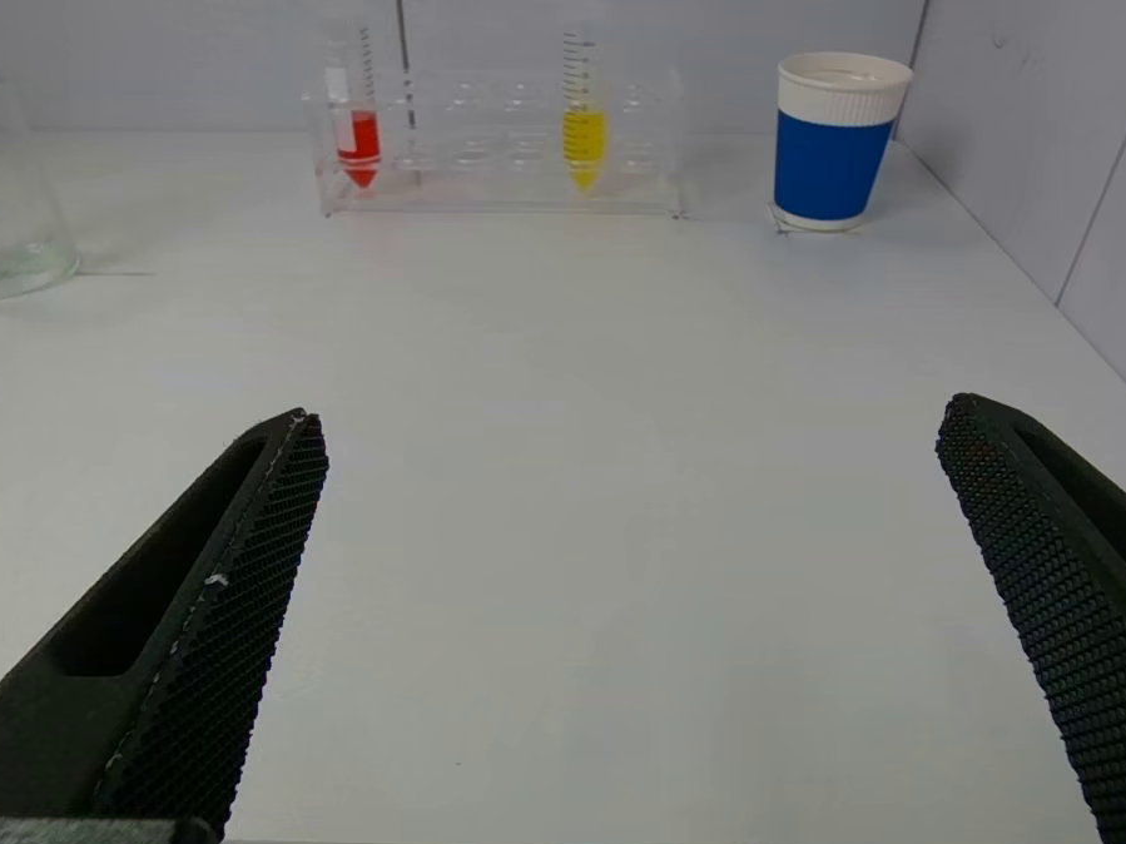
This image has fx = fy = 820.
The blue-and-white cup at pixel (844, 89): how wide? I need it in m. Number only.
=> 0.063
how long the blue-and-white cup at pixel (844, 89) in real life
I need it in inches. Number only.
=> 4.3
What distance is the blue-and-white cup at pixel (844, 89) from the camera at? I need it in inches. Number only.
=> 17.9
